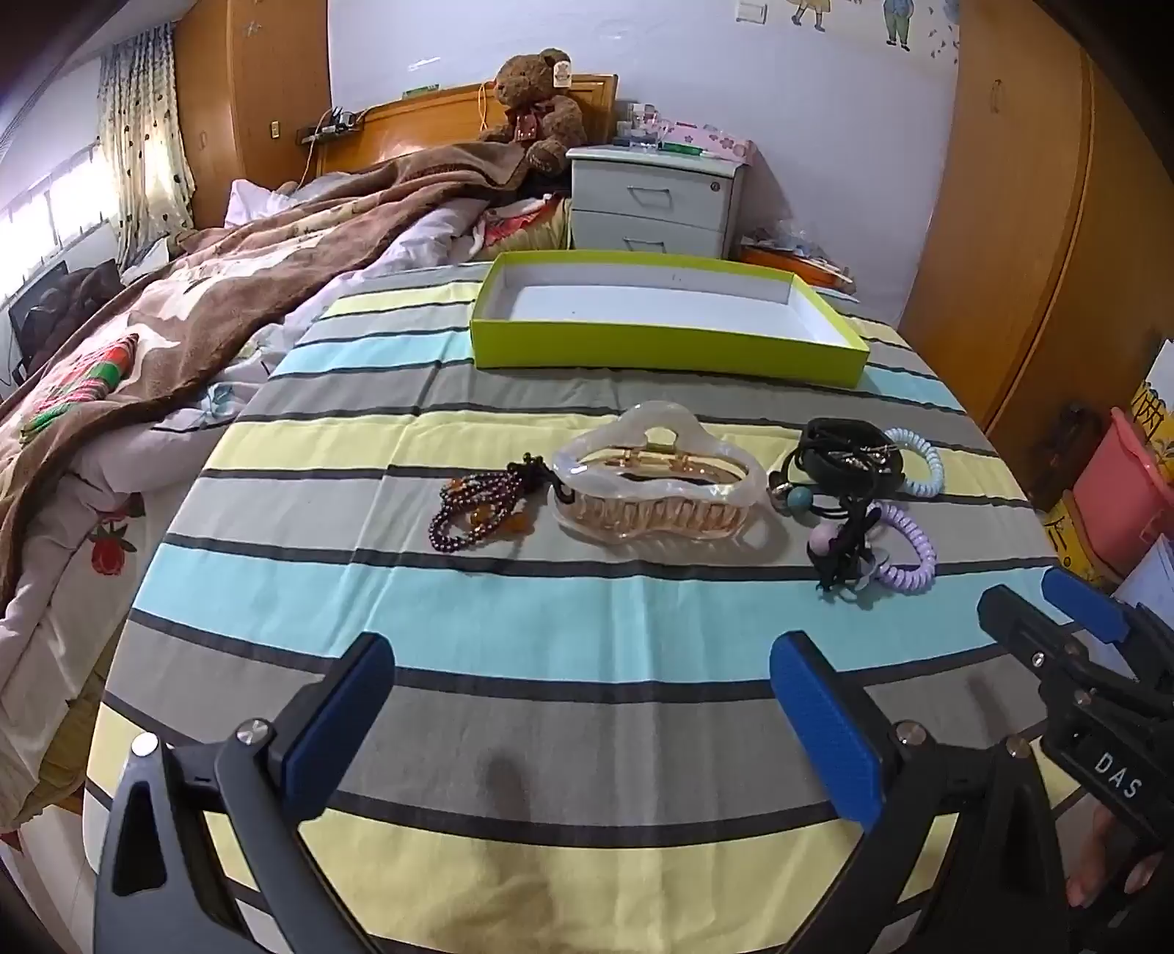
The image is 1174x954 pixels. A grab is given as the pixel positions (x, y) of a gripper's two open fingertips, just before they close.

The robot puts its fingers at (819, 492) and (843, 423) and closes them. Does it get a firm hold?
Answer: Yes

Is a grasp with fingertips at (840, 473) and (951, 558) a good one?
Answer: No

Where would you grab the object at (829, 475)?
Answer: [[750, 449], [888, 531]]

